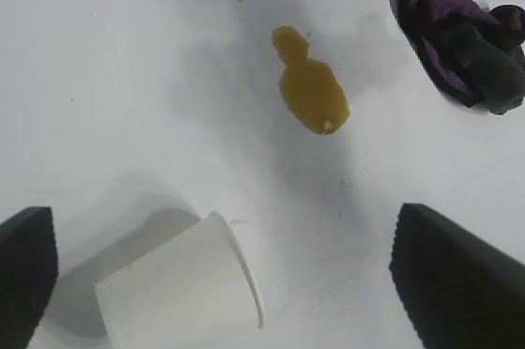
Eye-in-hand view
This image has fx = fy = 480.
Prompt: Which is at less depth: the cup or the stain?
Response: the cup

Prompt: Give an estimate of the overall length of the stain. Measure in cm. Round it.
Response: 9 cm

